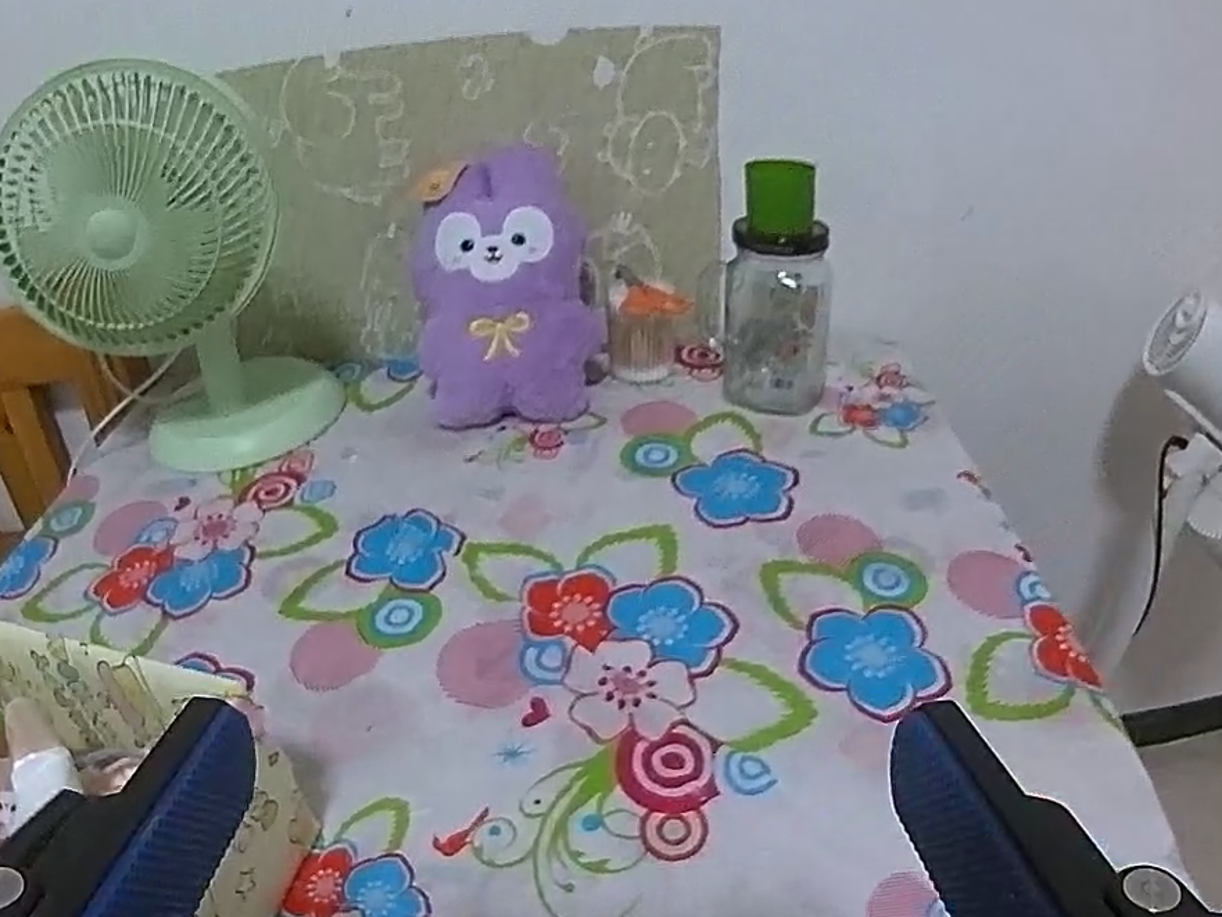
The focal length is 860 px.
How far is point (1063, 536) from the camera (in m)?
0.889
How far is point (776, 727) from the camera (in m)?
0.395
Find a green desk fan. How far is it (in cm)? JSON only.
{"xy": [126, 185], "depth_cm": 48.3}
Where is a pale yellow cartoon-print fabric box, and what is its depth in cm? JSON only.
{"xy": [103, 698], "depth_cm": 32.8}
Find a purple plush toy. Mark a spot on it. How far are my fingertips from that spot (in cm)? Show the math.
Where the fingertips would meet: pixel (576, 709), depth ≈ 12.9 cm
Purple plush toy: pixel (511, 335), depth ≈ 63.6 cm
Ahead = object depth - fingertip depth = 63.6 - 12.9 = 50.7 cm
Right of the fingertips ≈ -4.5 cm
Down from the fingertips ≈ -14.1 cm
Straight-line distance = √(ahead² + right² + down²) = √(50.7² + (-4.5)² + (-14.1)²) = 52.8 cm
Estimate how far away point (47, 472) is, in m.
0.834
